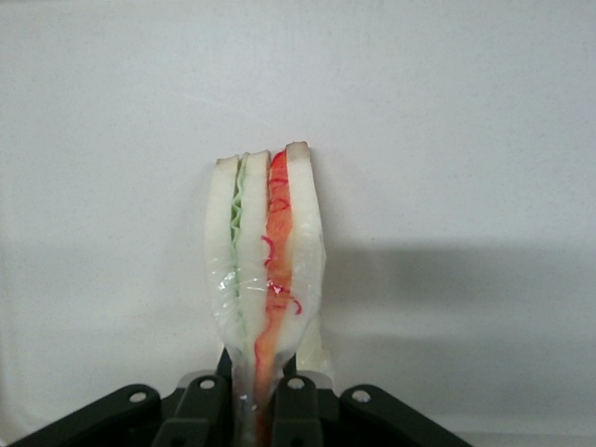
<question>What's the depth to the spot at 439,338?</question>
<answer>Around 208 mm</answer>
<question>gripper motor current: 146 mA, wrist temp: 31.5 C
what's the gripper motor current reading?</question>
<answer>146 mA</answer>
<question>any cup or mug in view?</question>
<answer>No, there's no cup or mug in view.</answer>
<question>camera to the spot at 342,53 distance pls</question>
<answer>Around 195 mm</answer>
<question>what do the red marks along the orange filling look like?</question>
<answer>thin squiggly lines</answer>
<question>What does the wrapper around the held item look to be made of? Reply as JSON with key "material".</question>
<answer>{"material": "clear plastic"}</answer>
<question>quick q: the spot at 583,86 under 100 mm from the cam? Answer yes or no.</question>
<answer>No</answer>
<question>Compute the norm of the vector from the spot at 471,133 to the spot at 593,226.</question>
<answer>Around 77 mm</answer>
